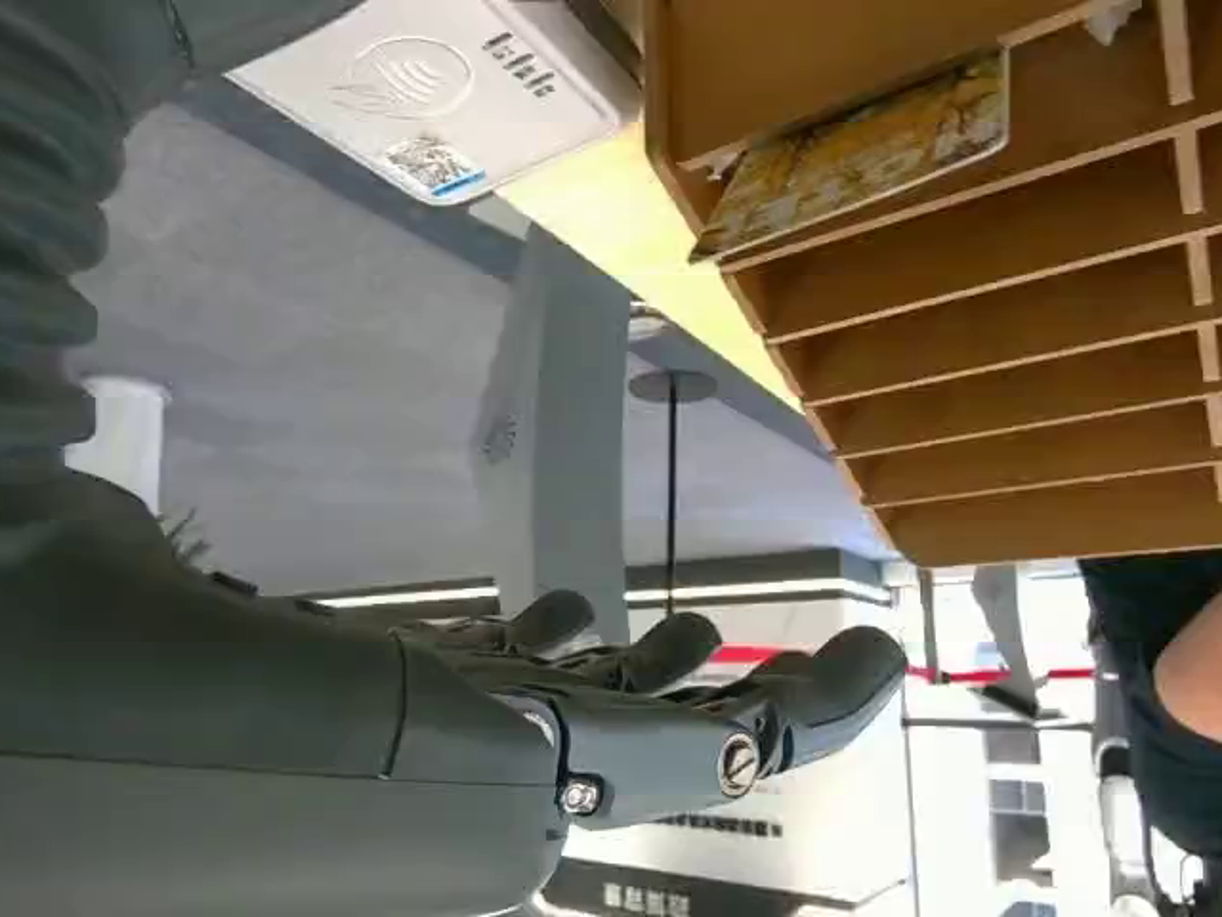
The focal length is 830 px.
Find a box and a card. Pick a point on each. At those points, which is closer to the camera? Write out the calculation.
Box: at (459, 92), depth: about 21.9 cm
Card: at (856, 165), depth: about 14.2 cm
Depths: 14.2 < 21.9
Closer: card
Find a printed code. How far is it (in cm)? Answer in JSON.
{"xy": [432, 161], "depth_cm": 24.6}
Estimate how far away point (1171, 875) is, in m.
1.609
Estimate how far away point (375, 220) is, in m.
1.730
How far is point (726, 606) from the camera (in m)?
4.863
